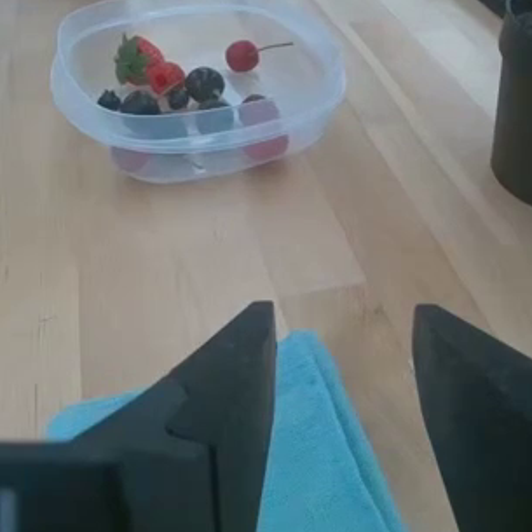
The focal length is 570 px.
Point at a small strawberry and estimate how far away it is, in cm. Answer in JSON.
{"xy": [140, 56], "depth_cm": 37.6}
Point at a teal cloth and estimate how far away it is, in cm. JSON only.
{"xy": [330, 522], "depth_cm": 17.9}
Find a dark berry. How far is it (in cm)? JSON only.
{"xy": [203, 82], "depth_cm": 37.1}
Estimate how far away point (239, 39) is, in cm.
42.6
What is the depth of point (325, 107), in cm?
32.5
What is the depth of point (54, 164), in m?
0.34
